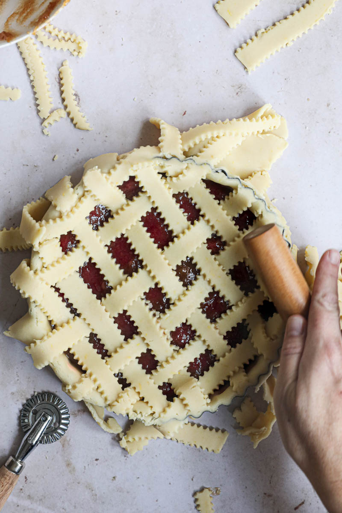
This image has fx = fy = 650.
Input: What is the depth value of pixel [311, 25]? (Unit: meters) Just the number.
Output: 0.64
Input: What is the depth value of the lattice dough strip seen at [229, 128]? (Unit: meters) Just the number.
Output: 0.61
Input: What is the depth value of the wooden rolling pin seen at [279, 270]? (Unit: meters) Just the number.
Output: 0.54
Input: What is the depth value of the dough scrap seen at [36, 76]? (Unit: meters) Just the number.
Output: 0.63
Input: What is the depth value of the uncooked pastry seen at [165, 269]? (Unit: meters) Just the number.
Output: 0.59
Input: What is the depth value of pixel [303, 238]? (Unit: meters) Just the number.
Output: 0.64
